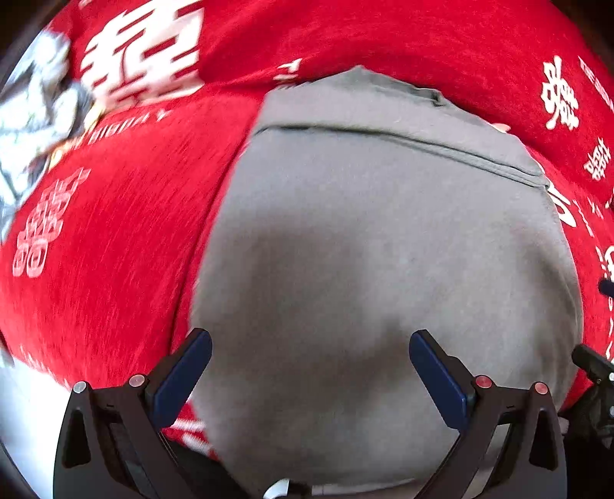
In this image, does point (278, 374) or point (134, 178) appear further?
point (134, 178)

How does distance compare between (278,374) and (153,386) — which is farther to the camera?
(278,374)

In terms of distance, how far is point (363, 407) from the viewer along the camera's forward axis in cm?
11.8

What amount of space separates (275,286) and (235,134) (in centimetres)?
20.3

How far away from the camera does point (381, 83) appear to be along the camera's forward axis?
0.897 feet

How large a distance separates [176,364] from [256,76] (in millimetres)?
405

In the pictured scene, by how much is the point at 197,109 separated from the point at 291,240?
0.944ft

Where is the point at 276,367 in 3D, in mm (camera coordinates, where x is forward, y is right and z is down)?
(130, -19, 65)

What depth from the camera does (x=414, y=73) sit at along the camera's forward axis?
259 millimetres

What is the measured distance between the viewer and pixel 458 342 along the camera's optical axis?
124 mm

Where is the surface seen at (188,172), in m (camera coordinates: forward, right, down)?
(0.209, -0.124, -0.091)

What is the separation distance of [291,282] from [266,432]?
9.9 centimetres

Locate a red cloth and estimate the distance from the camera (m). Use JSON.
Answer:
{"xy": [115, 238], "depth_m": 0.170}

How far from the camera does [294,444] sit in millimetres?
109

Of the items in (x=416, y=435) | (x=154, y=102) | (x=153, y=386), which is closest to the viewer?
(x=153, y=386)

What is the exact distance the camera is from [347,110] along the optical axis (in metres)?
0.232

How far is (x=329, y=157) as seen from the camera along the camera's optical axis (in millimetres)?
191

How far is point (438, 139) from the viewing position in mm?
204
